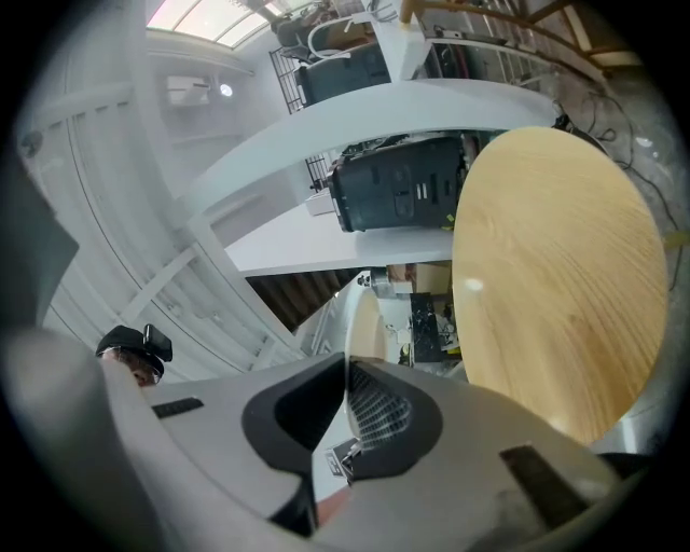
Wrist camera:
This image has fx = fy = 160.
* **depth at the spot at (232, 234):** 483 centimetres
* **which farther the spot at (214, 331) or the spot at (431, 209):** the spot at (214, 331)
* **the spot at (290, 286) distance to camera:** 244 centimetres
* **the spot at (311, 291) distance from lens:** 273 centimetres
* **the spot at (345, 198) depth from viewpoint:** 105 centimetres
* **measured depth of the spot at (396, 242):** 124 centimetres
* **range the spot at (290, 286) to the spot at (431, 209):** 215 centimetres
